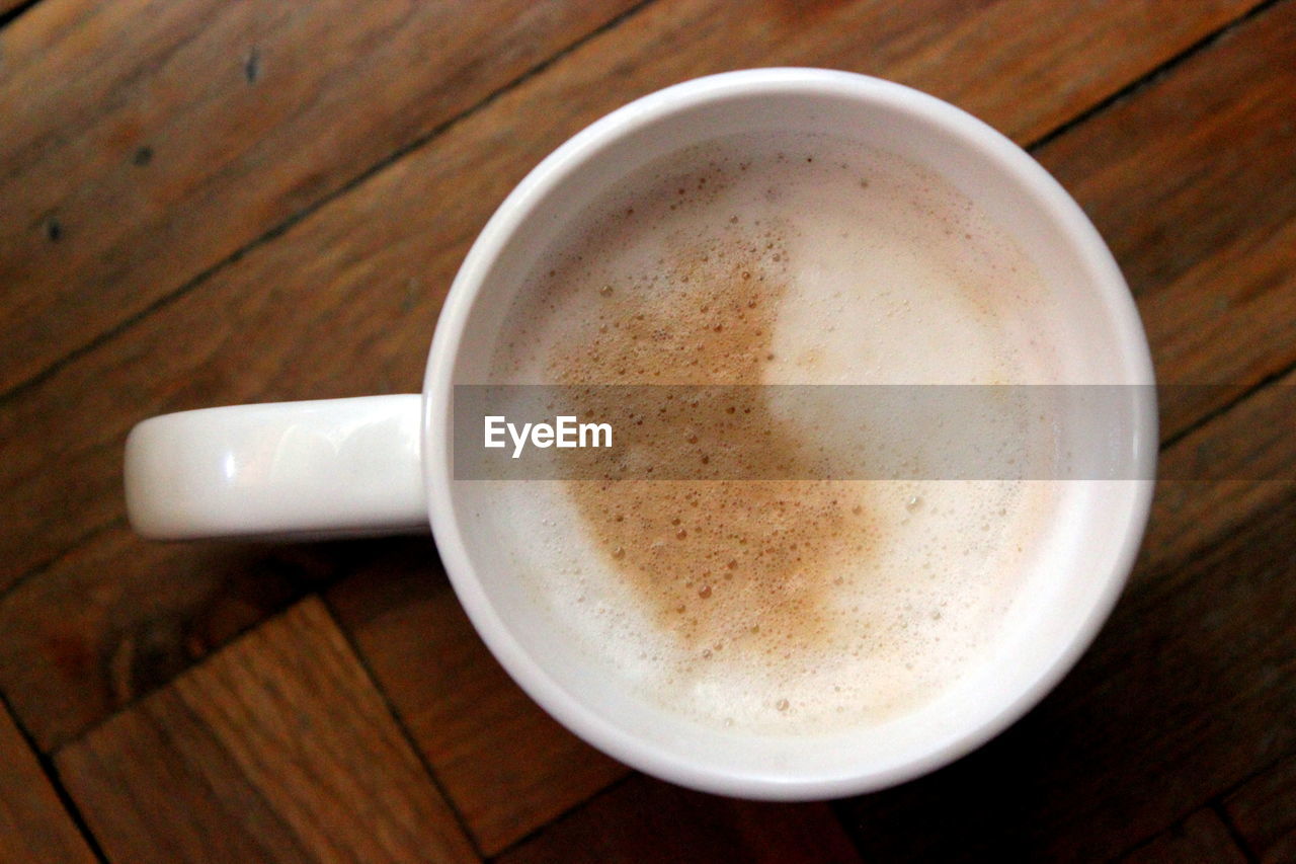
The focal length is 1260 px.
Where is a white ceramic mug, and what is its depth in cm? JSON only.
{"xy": [569, 684], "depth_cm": 14.9}
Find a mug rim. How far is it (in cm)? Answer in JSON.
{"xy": [558, 176], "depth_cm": 14.3}
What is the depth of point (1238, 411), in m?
0.185
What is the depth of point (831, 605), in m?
0.165
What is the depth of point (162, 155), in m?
0.192
